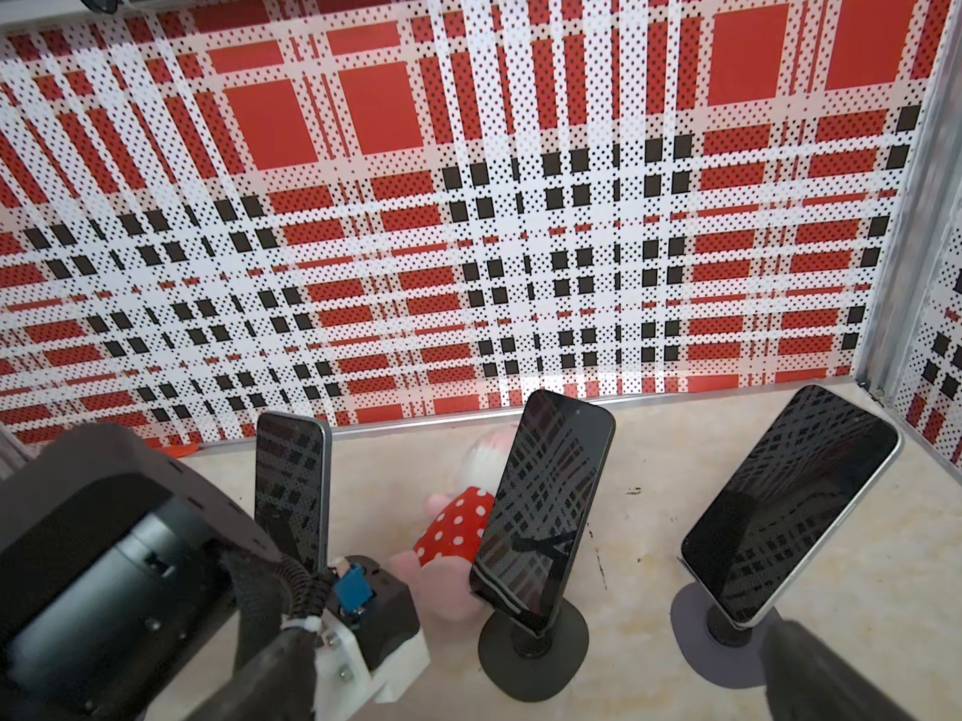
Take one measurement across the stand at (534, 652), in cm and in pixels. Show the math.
Real size ~ 8.4 cm
Opposite edges: (480, 662), (587, 644)
Apparent size = sqrt((587 - 480)**2 + (662 - 644)**2) = 109 px
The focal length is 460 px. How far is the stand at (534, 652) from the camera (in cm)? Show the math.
Depth = focal length * real size / apparent size = 460 * 8.4 / 109 = 35.4 cm
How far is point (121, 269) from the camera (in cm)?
54.7
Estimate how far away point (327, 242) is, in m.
0.543
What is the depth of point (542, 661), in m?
0.350
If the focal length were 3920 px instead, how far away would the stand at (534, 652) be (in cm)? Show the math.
Depth = focal length * real size / apparent size = 3920 * 8.4 / 109 = 302.1 cm
